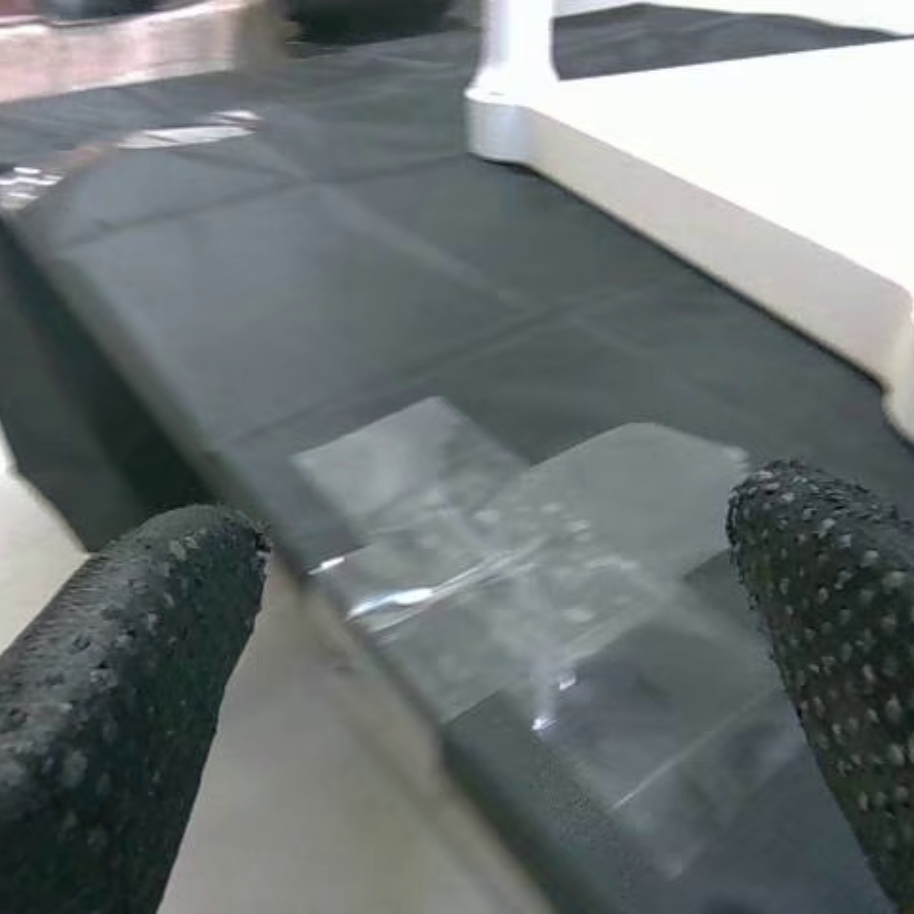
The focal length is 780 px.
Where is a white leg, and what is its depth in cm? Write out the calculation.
Location: (516, 71)
Edges: (479, 71), (551, 85)
Size in the image = sqrt((551 - 479)^2 + (85 - 71)^2) = 73 px
Actual size ≈ 3.9 cm
Depth = focal length * actual size / size in the image = 780 * 3.9 / 73 = 41.7 cm
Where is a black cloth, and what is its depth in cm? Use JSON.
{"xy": [198, 313], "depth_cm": 28.0}
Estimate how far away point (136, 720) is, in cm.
6.6
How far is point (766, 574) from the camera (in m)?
0.090
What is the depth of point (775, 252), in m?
0.284
